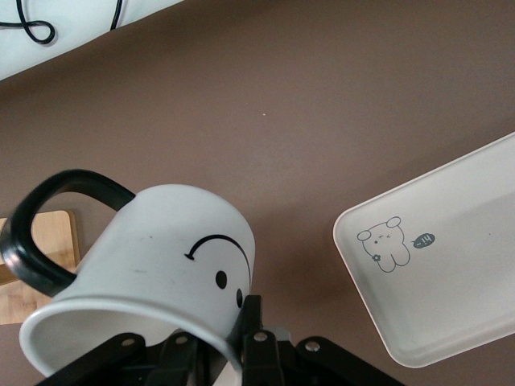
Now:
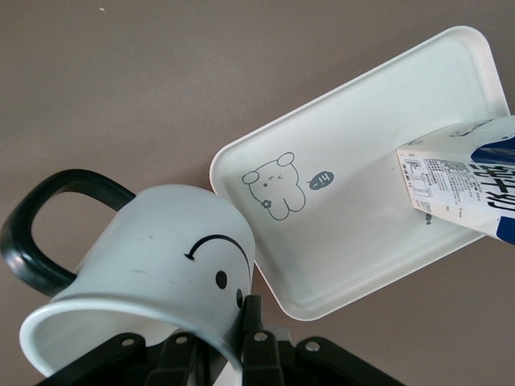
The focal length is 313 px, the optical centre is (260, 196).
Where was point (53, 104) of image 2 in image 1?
[221, 176]
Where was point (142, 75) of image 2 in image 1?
[285, 156]
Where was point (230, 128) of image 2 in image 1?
[349, 196]
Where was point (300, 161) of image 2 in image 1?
[406, 224]
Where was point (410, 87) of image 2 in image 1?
[503, 166]
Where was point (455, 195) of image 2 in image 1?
out of view
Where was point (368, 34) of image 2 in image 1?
[462, 127]
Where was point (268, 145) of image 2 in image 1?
[379, 210]
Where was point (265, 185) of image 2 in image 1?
[375, 242]
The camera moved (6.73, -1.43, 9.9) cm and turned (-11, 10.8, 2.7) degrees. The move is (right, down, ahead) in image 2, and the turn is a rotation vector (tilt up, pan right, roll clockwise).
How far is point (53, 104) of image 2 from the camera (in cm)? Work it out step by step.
In image 1: (221, 176)
Lens distortion: small
With the camera's turn undone = (221, 176) rotated by (11, -10.8, -2.7) degrees = (154, 115)
Shift in x = 154 - 53 = 101 px
Pixels from centre = 154 - 260 = -106 px
Depth = (focal length * move right - pixels from centre * move ahead) / shift = (313 * 6.73 - (-106) * 9.9) / 101 = (2106.49 - (-1049.4)) / 101 = 3155.89 / 101 = 31.2 cm
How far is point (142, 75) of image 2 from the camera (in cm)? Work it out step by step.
In image 1: (285, 156)
Lens distortion: small
With the camera's turn undone = (285, 156) rotated by (11, -10.8, -2.7) degrees = (222, 92)
Shift in x = 222 - 142 = 80 px
Pixels from centre = 222 - 260 = -38 px
Depth = (focal length * move right - pixels from centre * move ahead) / shift = (313 * 6.73 - (-38) * 9.9) / 80 = (2106.49 - (-376.2)) / 80 = 2482.69 / 80 = 31.0 cm
